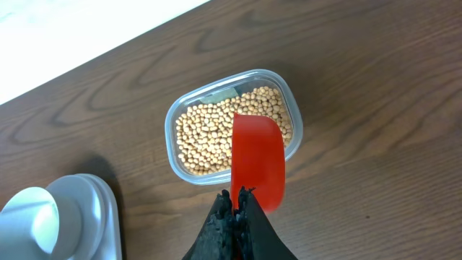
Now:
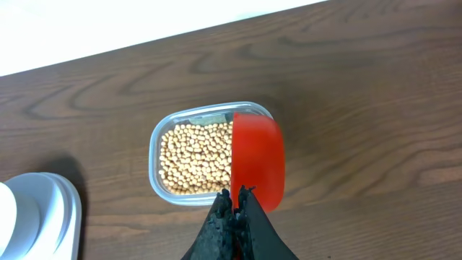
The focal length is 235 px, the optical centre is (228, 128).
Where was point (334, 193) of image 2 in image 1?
[364, 150]
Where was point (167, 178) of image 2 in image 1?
[187, 161]
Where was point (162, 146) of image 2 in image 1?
[178, 131]
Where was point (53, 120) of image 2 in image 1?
[76, 125]
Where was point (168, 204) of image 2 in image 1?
[194, 186]
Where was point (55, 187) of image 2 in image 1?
[90, 186]
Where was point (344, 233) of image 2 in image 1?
[381, 190]
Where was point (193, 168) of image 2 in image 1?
[211, 147]
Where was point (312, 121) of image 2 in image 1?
[330, 79]
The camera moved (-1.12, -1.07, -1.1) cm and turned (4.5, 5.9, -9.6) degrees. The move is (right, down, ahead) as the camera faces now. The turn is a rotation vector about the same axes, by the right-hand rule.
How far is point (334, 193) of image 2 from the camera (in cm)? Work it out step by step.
Match in image 1: (364, 150)
Lens distortion: small
Corrected for the turn = (364, 150) rotated by (-4.5, -5.9, 9.6) degrees = (328, 187)
Disparity in x = 328 - 334 = -6 px, too small to triangulate
Depth ≈ 30.8 cm
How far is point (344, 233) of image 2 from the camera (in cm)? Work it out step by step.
Match in image 1: (381, 190)
Lens distortion: small
Corrected for the turn = (381, 190) rotated by (-4.5, -5.9, 9.6) degrees = (339, 228)
Disparity in x = 339 - 344 = -5 px, too small to triangulate
Depth ≈ 28.9 cm
